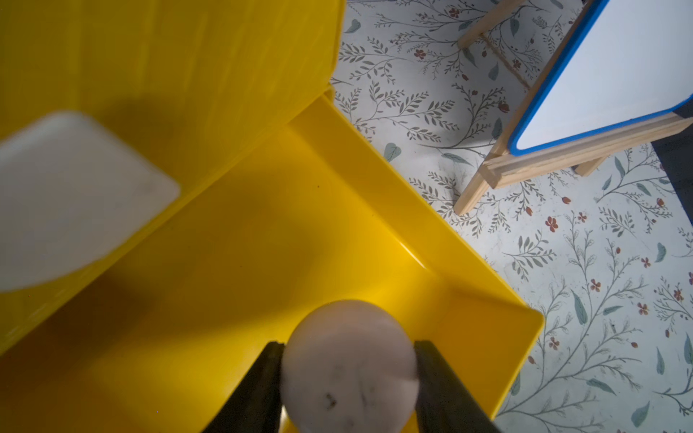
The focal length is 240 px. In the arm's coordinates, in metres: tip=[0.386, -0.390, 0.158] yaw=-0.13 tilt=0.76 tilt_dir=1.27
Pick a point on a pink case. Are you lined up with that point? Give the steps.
Pink case: pixel (348, 379)
Where the gripper would land if lowered vertically: (346, 353)
Error right in the picture ≈ -0.003 m
Error up in the picture ≈ -0.001 m
Picture right, in the arm's axes = (cos(yaw), sin(yaw)) = (cos(-0.13), sin(-0.13)) = (0.992, -0.130)
Picture up, in the arm's axes = (-sin(yaw), cos(yaw)) = (0.130, 0.992)
Move = error right × picture right + error up × picture up = -0.003 × (0.992, -0.130) + (-0.001) × (0.130, 0.992) = (-0.003, -0.001) m
Goal = tip + move = (0.386, -0.390) + (-0.003, -0.001) = (0.383, -0.391) m
Distance to move = √((-0.003)² + (-0.001)²) = 0.003 m
Lined up (within 0.02 m)? 0.003 < 0.02, so yes
